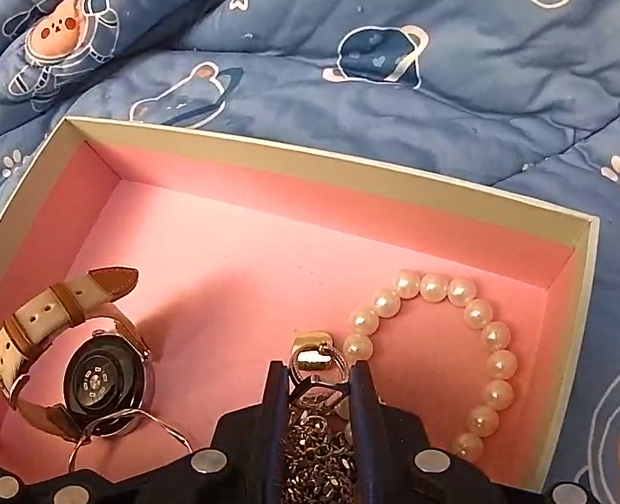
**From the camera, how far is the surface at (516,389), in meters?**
Roughly 0.127 meters.

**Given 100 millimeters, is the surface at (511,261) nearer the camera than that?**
No.

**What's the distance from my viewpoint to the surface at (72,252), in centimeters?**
Roughly 19.0 centimeters.

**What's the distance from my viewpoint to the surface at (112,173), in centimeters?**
Roughly 20.1 centimeters.

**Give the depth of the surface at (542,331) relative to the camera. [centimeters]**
Roughly 13.2 centimeters.

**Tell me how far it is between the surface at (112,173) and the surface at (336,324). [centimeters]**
Roughly 13.1 centimeters.

